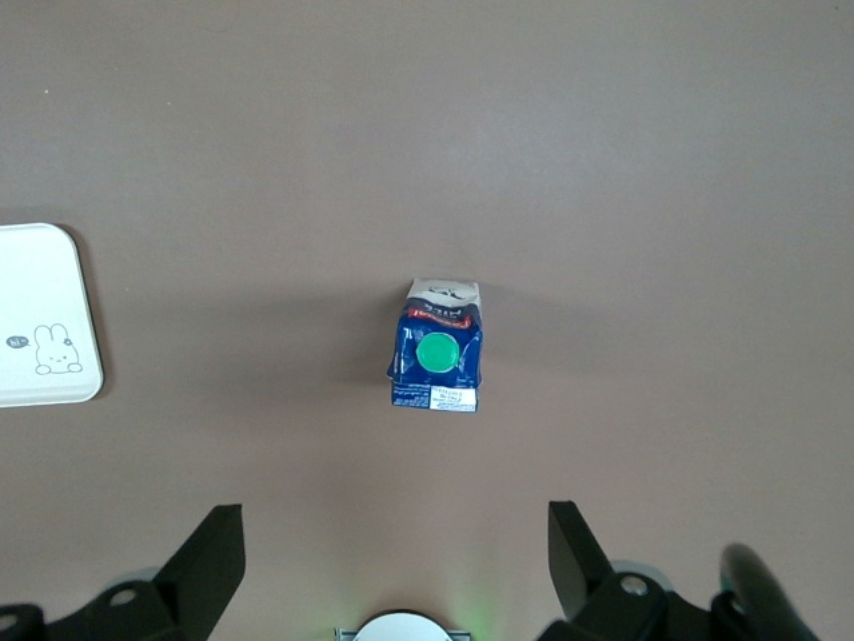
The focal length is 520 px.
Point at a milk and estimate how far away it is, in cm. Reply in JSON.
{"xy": [437, 353], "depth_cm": 41.1}
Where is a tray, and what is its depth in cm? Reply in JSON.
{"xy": [34, 281], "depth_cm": 61.5}
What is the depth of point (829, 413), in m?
0.627
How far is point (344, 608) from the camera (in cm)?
70.5
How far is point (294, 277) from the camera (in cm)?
61.2
